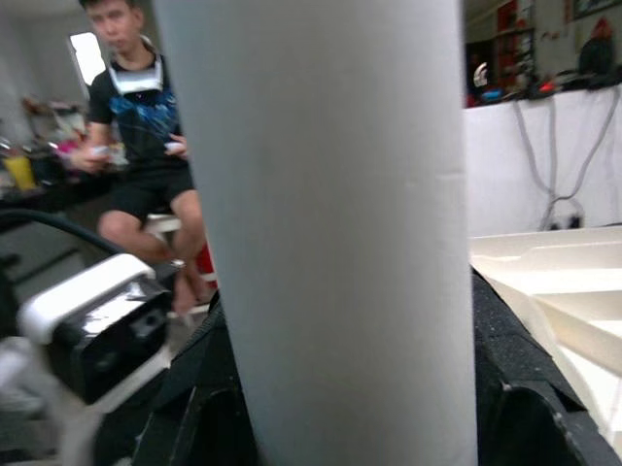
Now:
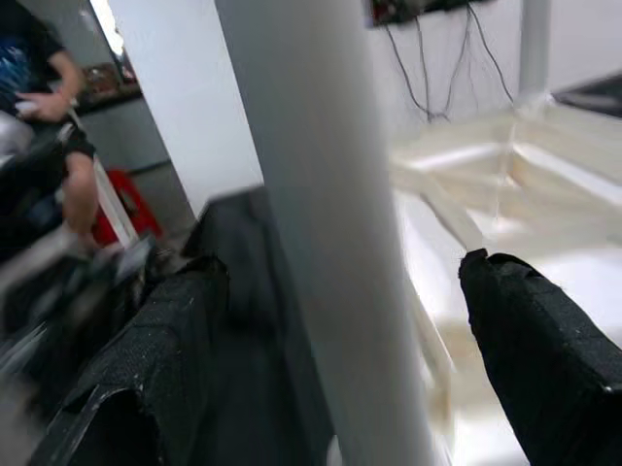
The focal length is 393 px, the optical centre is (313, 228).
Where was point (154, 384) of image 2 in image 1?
on the gripper
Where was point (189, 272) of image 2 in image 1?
on the gripper
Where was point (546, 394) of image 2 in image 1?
on the gripper
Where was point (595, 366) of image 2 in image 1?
on the gripper
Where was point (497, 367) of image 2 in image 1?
on the gripper
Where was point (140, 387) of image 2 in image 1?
on the gripper
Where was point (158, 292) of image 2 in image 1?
on the gripper
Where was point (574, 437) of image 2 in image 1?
on the gripper
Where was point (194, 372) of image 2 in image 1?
on the gripper
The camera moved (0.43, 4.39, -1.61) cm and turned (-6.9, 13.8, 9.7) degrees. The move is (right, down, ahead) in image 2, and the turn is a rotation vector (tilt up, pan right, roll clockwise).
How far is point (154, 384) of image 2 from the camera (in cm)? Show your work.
Same point in image 1: it moves with the camera, so can't triangulate
Depth by eye ≈ 6.2 cm
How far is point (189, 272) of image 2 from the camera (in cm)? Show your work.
Same point in image 1: it moves with the camera, so can't triangulate
Depth by eye ≈ 8.9 cm
